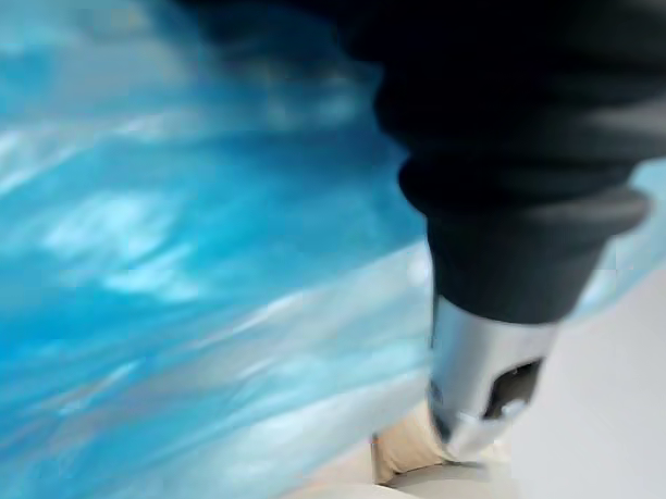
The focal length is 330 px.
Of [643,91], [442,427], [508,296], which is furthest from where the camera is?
[442,427]

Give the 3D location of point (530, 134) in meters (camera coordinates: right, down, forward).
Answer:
(0.039, -0.023, 0.064)

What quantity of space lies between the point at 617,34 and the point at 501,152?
0.081ft

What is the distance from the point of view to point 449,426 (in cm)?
10.6

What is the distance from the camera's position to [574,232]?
7.0cm

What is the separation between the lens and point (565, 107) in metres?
0.061

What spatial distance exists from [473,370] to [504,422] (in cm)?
2.8

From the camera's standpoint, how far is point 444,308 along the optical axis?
0.090 metres

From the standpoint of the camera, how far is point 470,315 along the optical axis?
0.276 ft

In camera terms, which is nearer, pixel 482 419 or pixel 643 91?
pixel 643 91

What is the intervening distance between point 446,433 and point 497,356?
4.3cm

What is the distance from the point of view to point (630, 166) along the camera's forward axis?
0.067m

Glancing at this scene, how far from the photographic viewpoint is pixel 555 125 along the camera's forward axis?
0.204ft

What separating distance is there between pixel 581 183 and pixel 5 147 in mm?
259

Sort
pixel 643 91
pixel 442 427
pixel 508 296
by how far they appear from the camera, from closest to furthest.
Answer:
pixel 643 91 < pixel 508 296 < pixel 442 427

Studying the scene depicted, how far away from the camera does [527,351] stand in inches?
3.31

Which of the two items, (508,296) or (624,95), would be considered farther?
(508,296)

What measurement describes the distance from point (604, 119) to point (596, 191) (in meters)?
0.015

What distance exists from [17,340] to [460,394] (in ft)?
0.769

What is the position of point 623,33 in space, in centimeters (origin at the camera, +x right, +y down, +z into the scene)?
(4.9, -3.6, 5.3)

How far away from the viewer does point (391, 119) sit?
85mm

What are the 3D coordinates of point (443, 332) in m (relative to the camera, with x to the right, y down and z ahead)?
(0.033, 0.024, 0.094)
